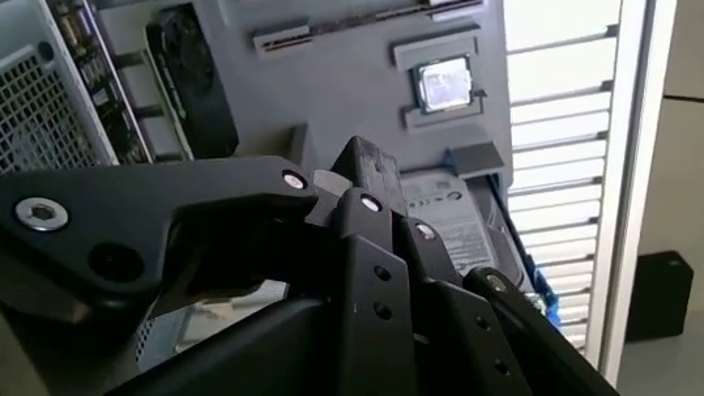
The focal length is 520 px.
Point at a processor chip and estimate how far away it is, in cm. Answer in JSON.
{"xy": [444, 82], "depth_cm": 34.4}
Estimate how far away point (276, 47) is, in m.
0.33
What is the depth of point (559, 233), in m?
0.43
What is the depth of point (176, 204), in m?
0.09
